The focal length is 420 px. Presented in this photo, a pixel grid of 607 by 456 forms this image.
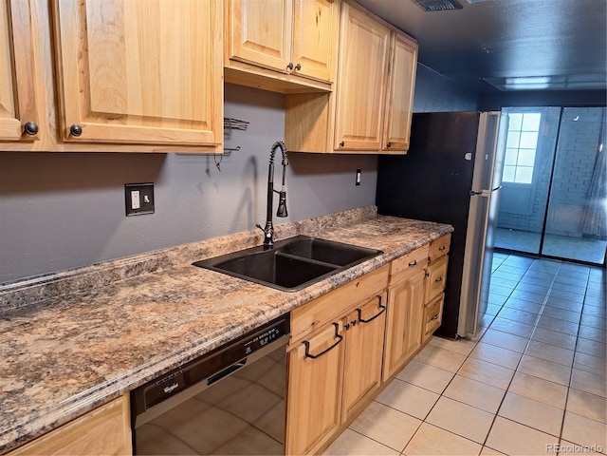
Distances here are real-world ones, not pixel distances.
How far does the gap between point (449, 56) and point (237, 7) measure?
247 cm

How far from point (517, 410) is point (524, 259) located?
149 inches

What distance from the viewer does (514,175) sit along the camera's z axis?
602 cm

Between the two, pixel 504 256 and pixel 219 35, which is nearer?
pixel 219 35

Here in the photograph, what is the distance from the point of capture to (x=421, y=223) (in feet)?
9.84

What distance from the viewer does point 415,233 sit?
266 centimetres

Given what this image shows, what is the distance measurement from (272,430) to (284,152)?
1.17 m

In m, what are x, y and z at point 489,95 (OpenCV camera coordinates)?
(2.64, -1.87, 5.93)

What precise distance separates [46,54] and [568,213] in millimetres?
6285

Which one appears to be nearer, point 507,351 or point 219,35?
point 219,35

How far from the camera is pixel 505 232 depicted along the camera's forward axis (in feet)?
20.4

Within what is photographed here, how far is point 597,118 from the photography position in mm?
5270

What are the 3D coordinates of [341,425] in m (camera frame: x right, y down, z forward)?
(0.18, 0.92, 1.96)

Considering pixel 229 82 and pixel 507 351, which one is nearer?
pixel 229 82

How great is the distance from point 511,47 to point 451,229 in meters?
1.39

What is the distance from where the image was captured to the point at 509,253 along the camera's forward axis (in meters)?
5.93

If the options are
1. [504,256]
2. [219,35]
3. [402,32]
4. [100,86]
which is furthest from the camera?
[504,256]

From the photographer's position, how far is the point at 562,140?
217 inches

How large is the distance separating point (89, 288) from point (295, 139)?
4.17 feet

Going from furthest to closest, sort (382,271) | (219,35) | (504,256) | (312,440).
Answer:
(504,256)
(382,271)
(312,440)
(219,35)

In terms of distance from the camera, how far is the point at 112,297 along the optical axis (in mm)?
1379

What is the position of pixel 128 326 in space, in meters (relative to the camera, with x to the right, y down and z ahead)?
(-0.49, 0.27, 1.17)

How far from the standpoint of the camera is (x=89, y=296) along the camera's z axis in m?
1.38
